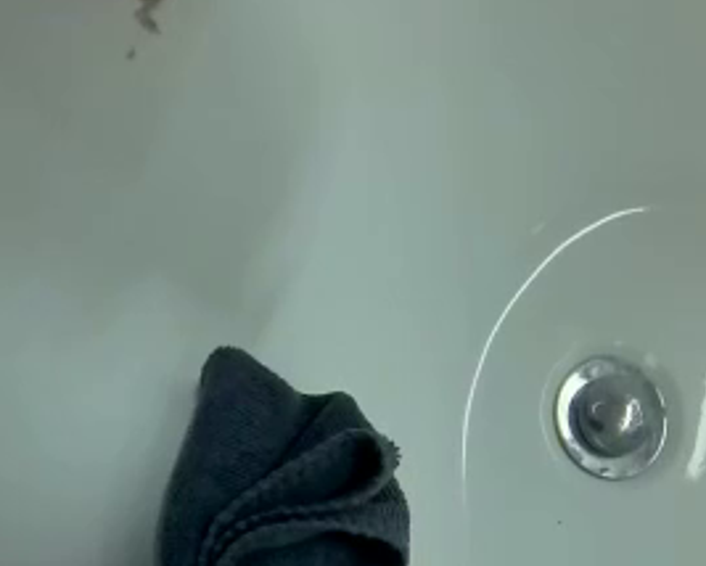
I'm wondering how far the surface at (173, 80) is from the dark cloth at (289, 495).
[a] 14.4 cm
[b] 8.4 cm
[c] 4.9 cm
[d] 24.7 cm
[a] 14.4 cm
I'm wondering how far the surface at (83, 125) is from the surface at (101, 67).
2.1 cm.
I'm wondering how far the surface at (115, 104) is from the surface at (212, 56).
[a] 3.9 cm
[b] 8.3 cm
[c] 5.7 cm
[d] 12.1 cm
[a] 3.9 cm
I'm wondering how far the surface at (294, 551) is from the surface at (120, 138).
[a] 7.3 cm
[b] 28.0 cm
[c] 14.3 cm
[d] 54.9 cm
[c] 14.3 cm
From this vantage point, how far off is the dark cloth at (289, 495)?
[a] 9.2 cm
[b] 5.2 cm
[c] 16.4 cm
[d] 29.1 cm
[a] 9.2 cm
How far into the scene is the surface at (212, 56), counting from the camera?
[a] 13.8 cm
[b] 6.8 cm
[a] 13.8 cm
